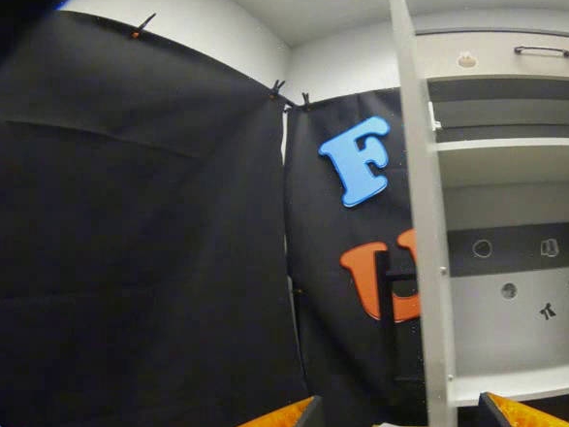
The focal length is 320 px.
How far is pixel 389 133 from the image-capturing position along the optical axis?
3.386ft

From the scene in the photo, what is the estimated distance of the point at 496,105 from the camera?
1.567 ft

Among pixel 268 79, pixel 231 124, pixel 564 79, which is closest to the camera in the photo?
pixel 564 79

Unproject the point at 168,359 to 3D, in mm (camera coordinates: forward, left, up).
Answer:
(689, 338, -389)

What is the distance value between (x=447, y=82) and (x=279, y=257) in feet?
2.684

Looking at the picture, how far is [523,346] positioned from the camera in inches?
17.40

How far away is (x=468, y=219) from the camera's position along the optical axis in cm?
57.2

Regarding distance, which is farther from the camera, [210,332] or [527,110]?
[210,332]

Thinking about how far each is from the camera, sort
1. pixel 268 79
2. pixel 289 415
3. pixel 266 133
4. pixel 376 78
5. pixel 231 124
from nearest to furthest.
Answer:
1. pixel 289 415
2. pixel 231 124
3. pixel 266 133
4. pixel 376 78
5. pixel 268 79

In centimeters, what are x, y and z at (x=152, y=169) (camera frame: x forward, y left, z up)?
(75.6, 35.4, 13.8)

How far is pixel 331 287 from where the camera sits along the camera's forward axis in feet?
3.360

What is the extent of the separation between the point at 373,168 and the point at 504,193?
53.4 cm

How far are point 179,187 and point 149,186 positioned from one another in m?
0.096

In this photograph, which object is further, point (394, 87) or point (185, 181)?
point (394, 87)

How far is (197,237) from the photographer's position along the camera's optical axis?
844mm

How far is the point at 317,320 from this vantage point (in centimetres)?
102.8

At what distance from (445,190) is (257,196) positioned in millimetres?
617

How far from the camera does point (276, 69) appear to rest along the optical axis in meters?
1.891

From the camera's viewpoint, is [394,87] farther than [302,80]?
No

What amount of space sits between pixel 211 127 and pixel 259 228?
40.1 cm

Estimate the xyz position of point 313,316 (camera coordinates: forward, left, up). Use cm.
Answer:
(103.7, -8.9, -40.9)

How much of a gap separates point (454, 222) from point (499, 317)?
263 mm

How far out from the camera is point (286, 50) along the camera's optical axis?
6.514ft
